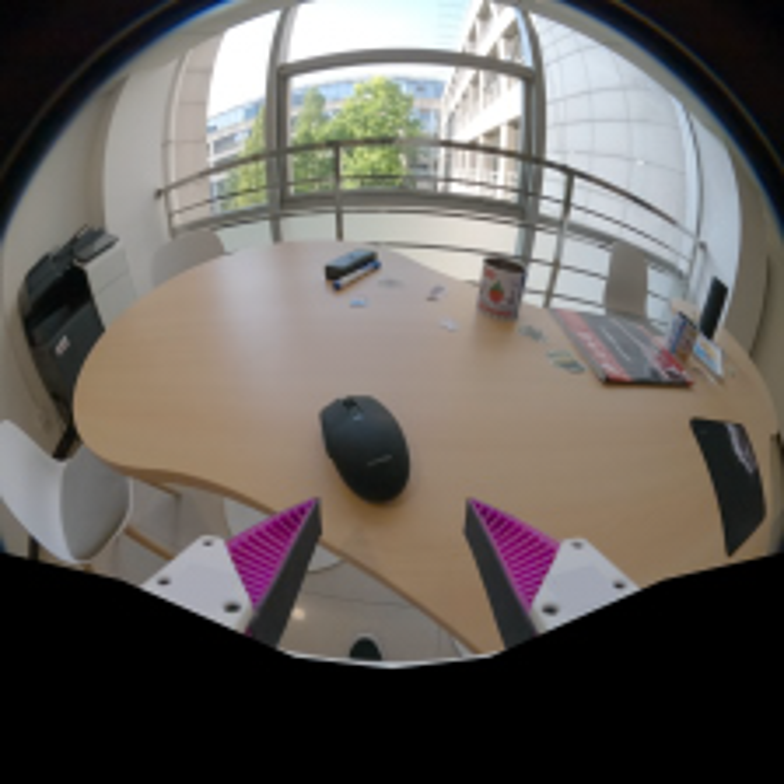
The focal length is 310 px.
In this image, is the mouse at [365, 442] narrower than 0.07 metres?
Yes

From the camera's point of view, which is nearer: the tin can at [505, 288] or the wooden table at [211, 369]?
The wooden table

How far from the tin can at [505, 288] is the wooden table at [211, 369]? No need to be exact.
~0.43 metres

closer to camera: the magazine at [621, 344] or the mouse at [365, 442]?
The mouse

